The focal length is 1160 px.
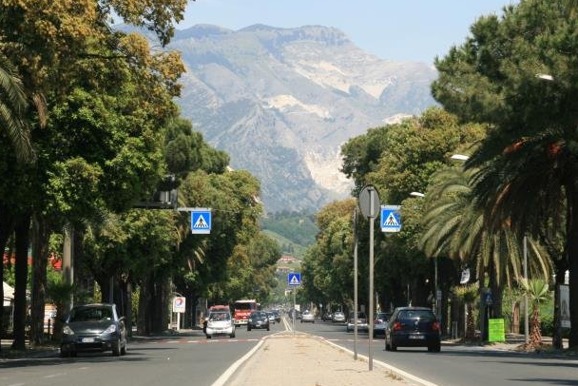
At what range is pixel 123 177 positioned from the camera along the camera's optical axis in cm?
3616

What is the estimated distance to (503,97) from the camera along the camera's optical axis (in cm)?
3782

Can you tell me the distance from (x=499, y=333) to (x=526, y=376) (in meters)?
33.9

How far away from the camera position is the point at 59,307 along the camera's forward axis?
5131 cm

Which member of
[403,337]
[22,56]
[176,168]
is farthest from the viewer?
[176,168]

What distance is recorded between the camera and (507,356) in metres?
41.2

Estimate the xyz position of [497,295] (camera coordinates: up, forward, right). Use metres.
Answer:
(-5.29, 59.58, 10.80)

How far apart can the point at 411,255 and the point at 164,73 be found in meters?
43.2

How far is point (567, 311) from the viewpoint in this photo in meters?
47.8

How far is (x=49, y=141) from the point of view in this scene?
3474cm

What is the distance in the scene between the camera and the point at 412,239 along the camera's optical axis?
7221cm

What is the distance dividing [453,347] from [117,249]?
1955 cm

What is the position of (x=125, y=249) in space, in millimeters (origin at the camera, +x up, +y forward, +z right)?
(-3064, 62775, -8876)

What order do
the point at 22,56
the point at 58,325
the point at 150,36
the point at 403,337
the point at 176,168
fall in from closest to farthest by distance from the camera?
the point at 22,56 < the point at 150,36 < the point at 403,337 < the point at 58,325 < the point at 176,168

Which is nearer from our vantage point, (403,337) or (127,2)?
(127,2)

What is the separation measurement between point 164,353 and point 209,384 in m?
20.4

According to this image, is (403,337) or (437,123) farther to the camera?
(437,123)

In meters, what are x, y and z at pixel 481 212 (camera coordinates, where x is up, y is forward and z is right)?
(-0.87, 51.17, 8.55)

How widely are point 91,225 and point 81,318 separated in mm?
14912

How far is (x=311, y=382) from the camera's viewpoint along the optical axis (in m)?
21.0

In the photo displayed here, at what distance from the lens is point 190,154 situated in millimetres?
70228

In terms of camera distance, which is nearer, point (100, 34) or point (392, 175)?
point (100, 34)

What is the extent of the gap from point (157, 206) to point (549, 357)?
1768 cm
